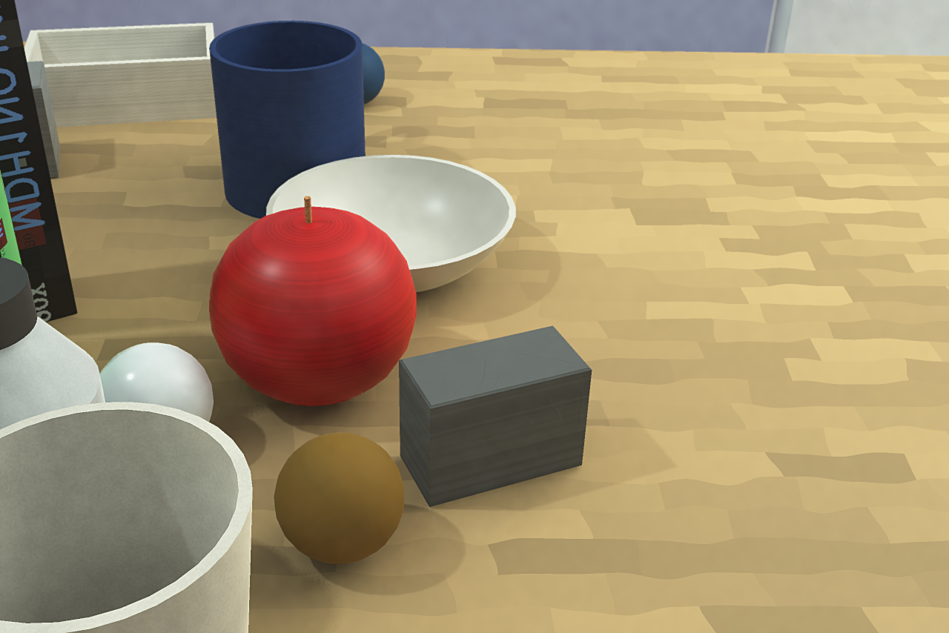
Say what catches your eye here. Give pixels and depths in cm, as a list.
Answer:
- mug [285, 104]: 53.4 cm
- bowl [413, 208]: 56.3 cm

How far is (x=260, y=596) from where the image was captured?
1.166 feet

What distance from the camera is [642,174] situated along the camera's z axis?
628mm

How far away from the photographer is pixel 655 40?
11.178ft

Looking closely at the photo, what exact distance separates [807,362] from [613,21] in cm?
304.3

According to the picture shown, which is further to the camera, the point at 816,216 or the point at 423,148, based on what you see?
the point at 423,148

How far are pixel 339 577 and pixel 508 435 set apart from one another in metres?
0.076

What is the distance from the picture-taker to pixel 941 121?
706mm

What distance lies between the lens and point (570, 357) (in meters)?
0.393

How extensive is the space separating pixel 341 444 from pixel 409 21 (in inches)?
121.69

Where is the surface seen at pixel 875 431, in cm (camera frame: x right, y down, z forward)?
(15.9, 4.5, 43.6)

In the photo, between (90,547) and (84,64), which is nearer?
(90,547)

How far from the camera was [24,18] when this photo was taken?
3.182m

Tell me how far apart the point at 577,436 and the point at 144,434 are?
0.180 metres

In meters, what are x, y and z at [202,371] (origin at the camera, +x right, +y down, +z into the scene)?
(-0.100, 0.020, 0.403)

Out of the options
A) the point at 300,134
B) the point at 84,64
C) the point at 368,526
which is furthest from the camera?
the point at 84,64

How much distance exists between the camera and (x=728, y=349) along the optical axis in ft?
1.579

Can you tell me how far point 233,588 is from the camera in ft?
0.782
